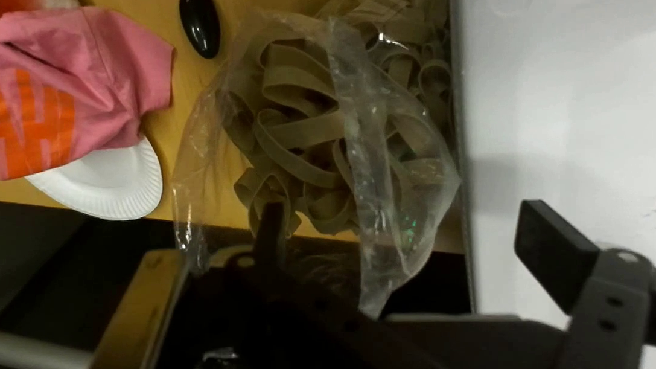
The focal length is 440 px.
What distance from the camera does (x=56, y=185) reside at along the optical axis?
562 mm

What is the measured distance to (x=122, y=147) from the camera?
47.6 cm

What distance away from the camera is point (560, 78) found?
17.3 cm

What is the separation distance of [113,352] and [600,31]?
0.181m

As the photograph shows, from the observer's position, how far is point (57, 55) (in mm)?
364

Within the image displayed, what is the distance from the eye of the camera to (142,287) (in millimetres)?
102

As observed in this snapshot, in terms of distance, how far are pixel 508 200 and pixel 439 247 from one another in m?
0.273

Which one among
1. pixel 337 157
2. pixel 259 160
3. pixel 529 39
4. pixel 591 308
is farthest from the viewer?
pixel 259 160

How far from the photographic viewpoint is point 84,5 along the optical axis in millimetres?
392

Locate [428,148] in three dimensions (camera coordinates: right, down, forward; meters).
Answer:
(0.048, -0.017, 0.211)

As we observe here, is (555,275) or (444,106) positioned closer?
(555,275)

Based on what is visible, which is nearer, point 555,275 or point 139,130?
point 555,275

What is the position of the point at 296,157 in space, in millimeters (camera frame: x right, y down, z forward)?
(-15, -13, 210)

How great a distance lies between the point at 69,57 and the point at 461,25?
0.337m

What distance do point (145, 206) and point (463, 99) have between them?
1.500 feet

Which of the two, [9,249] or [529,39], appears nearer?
[529,39]

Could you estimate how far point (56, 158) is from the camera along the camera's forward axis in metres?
0.426

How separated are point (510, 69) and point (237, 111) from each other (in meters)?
0.131

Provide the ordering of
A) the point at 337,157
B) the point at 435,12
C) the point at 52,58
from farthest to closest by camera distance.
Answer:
the point at 52,58 → the point at 435,12 → the point at 337,157

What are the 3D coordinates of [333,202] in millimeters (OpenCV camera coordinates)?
(3, 9, 226)

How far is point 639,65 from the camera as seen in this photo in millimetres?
165

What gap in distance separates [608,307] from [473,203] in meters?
0.131

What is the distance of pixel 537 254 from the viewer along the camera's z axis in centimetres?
14.5
